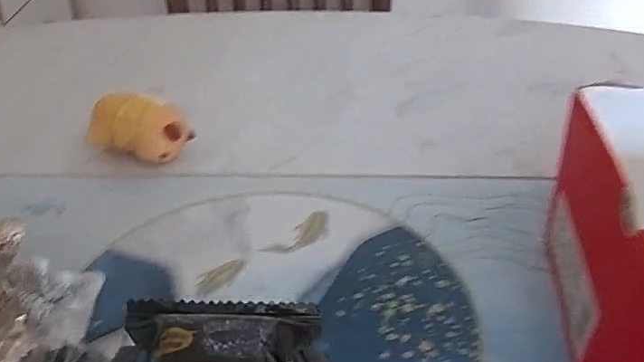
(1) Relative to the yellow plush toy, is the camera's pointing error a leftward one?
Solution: no
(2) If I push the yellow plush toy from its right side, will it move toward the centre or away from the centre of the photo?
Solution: away from the centre
